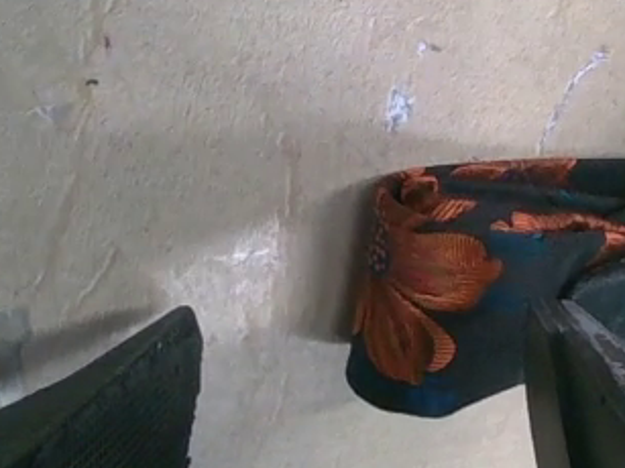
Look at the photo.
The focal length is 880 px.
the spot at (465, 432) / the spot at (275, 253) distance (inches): 2.9
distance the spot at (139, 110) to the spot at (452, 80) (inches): 2.5
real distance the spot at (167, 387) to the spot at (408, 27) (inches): 3.2
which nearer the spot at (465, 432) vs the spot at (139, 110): spot at (139, 110)
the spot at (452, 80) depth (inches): 6.9
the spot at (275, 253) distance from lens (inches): 6.7
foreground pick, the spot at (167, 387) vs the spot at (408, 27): spot at (167, 387)
